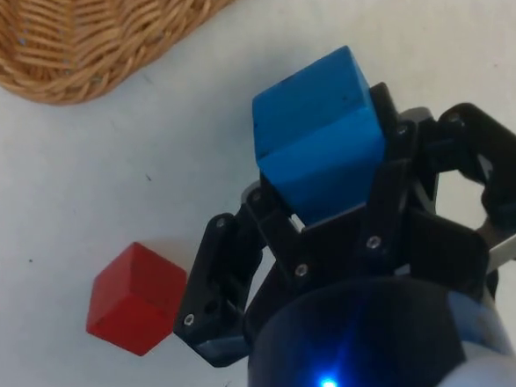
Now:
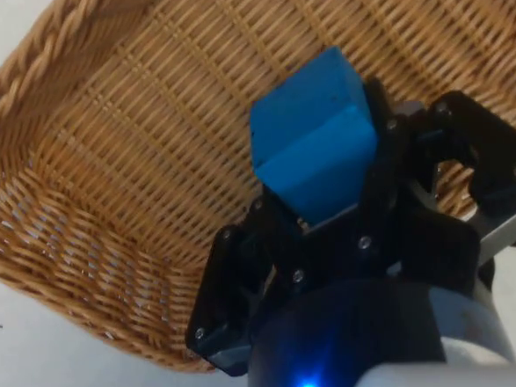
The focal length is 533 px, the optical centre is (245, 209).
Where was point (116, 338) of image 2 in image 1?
out of view
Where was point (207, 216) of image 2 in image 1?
out of view
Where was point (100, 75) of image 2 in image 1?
out of view
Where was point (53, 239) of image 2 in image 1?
out of view
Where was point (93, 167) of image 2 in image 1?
out of view
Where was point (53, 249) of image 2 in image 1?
out of view
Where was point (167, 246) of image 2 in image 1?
out of view
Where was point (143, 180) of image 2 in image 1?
out of view
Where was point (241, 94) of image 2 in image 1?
out of view
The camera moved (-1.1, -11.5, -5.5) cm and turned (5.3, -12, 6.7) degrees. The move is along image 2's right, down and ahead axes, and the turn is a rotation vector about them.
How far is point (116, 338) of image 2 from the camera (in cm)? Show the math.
In image 1: out of view, so can't triangulate
Depth ≈ 30.3 cm
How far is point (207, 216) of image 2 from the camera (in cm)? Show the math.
In image 1: out of view, so can't triangulate
Depth ≈ 31.0 cm
